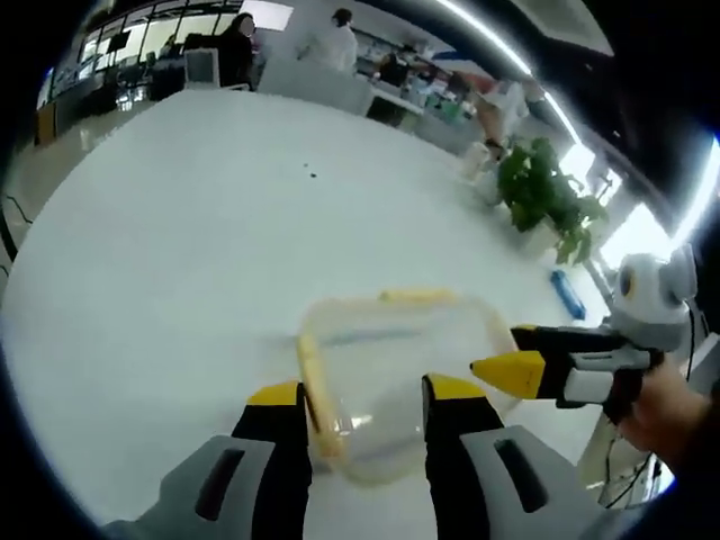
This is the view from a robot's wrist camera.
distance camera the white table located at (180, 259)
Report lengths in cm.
The camera is 17.9 centimeters from the white table located at (180, 259).
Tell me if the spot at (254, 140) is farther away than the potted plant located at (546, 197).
no
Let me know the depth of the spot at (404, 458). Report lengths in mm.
I'd say 140 millimeters.
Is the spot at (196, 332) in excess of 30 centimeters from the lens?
no
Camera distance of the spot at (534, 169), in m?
About 0.456 meters from the camera.
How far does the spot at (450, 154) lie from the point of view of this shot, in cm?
It's about 102.2 centimeters away.
